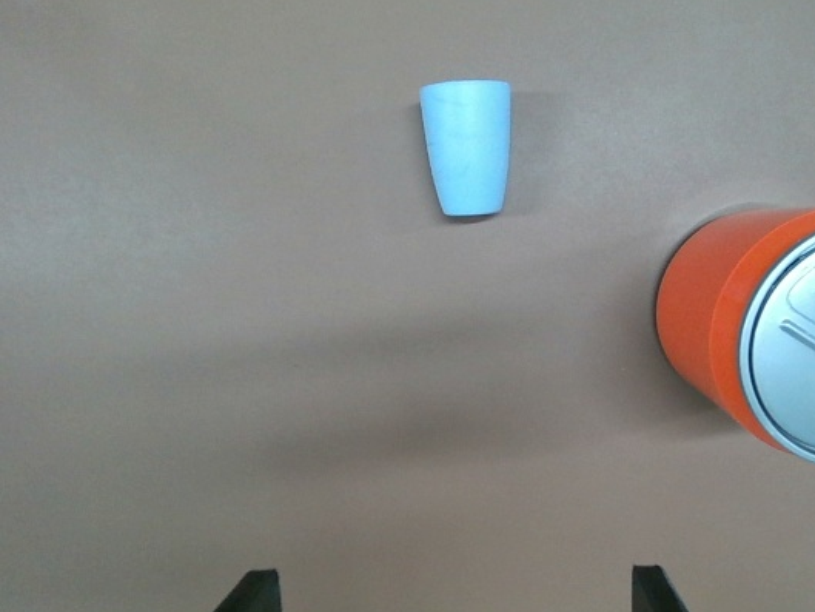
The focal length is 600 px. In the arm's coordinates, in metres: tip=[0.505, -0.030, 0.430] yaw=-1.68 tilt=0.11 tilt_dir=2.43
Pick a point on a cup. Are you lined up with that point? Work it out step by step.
Cup: at (464, 113)
Spot straight below the gripper: (508, 329)
Offset right in the picture ≈ -0.033 m
Offset up in the picture ≈ 0.187 m
Picture right, in the arm's axes = (cos(yaw), sin(yaw)) = (cos(-1.68), sin(-1.68)) = (-0.109, -0.994)
Picture up, in the arm's axes = (-sin(yaw), cos(yaw)) = (0.994, -0.109)
Move = offset right × picture right + offset up × picture up = -0.033 × (-0.109, -0.994) + 0.187 × (0.994, -0.109) = (0.189, 0.012) m
Goal = tip + move = (0.505, -0.030) + (0.189, 0.012) = (0.694, -0.018) m
Distance to move = √(0.189² + 0.012²) = 0.189 m
Lined up (within 0.02 m)? 0.189 ≥ 0.02, so no
